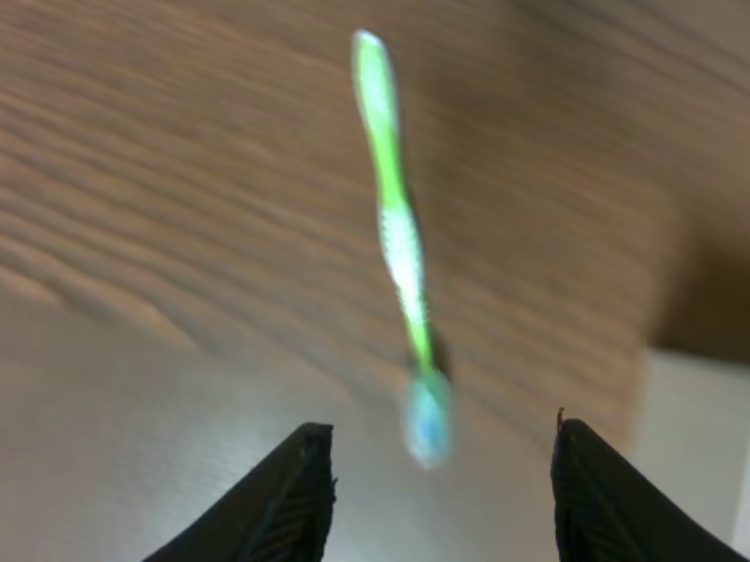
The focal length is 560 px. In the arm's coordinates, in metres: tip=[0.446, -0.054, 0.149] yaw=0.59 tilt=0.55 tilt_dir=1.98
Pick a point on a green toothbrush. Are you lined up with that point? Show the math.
Green toothbrush: pixel (375, 81)
Going straight down, the gripper lands at: (391, 356)
Error right in the image ≈ -0.009 m
Error up in the image ≈ 0.124 m
Image right, in the arm's axes = (cos(yaw), sin(yaw)) = (cos(0.59), sin(0.59)) = (0.831, 0.556)
Image up, in the arm's axes = (-sin(yaw), cos(yaw)) = (-0.556, 0.831)
Move = error right × image right + error up × image up = -0.009 × (0.831, 0.556) + 0.124 × (-0.556, 0.831) = (-0.076, 0.098) m
Goal = tip + move = (0.446, -0.054) + (-0.076, 0.098) = (0.370, 0.044) m
Length of the move = √((-0.076)² + 0.098²) = 0.124 m
Lined up (within 0.02 m)? 0.124 ≥ 0.02, so no
